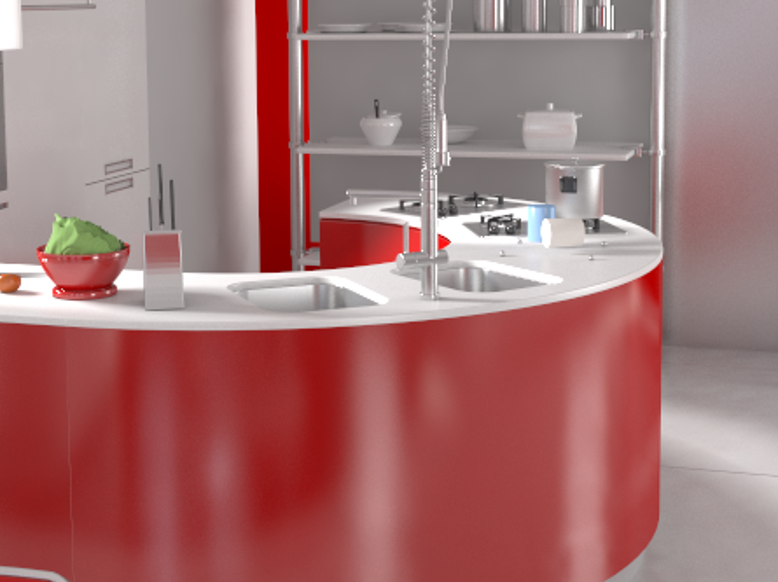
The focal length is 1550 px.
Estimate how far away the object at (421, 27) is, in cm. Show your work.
Opposite edges: (392, 27), (445, 28)
Real size ≈ 23.7 cm
Size in the image = √((445 − 392)² + (28 − 27)²) = 53 px
Depth = focal length × real size / size in the image = 1550 × 23.7 / 53 = 693.1 cm
